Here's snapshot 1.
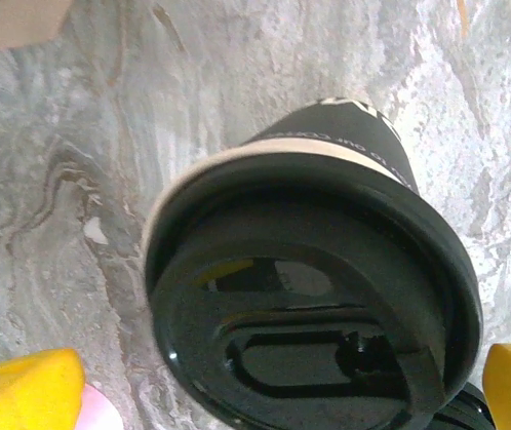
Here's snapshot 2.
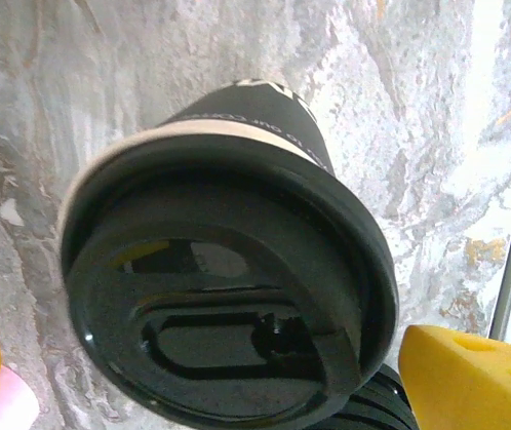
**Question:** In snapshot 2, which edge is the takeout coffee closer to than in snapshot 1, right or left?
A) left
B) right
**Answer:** A

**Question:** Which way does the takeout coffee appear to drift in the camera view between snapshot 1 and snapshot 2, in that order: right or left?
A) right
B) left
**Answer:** B

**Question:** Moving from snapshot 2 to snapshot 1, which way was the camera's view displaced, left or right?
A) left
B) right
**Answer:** A

